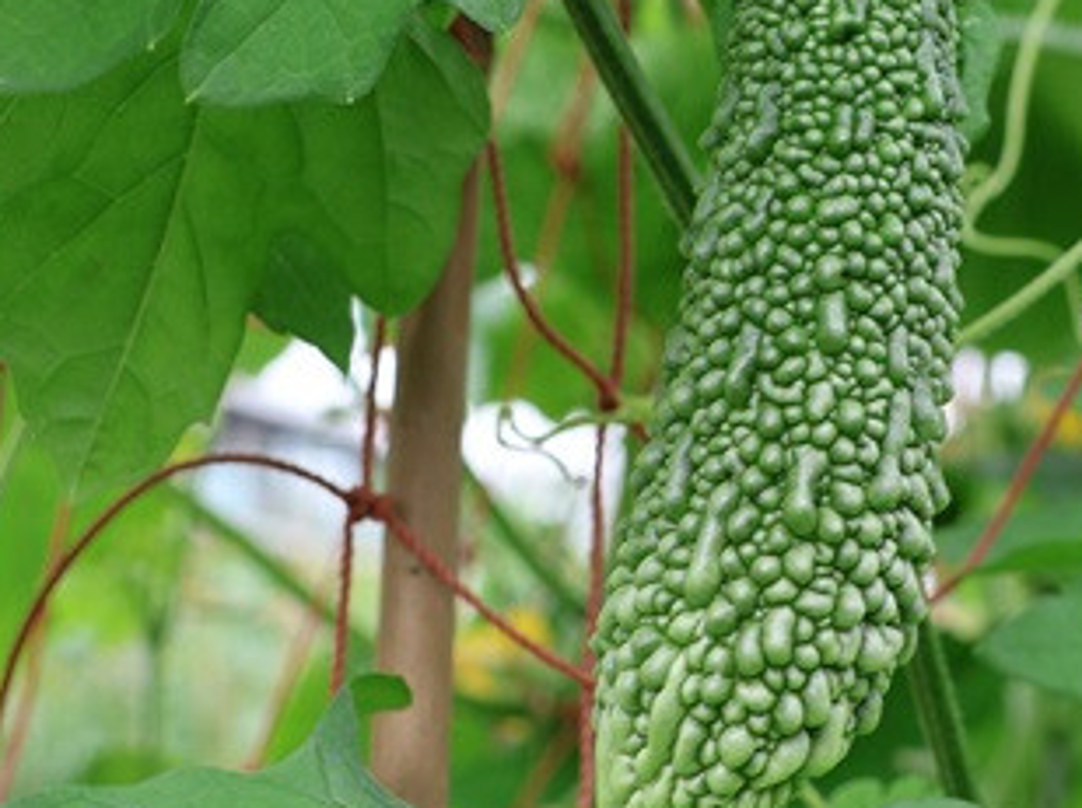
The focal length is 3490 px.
Estimate the camera's range to the large lobed leaf at (x=187, y=225). (Unit: centimetres)
Answer: 63.2 centimetres
Estimate the camera's range to the bamboo stake at (x=432, y=522). (Unit: centimetres)
Answer: 65.7 centimetres
Please give distance of the large lobed leaf at (x=187, y=225) from the bamboo stake at (x=432, y=522). (Unit: centimetres)
Answer: 7.3 centimetres
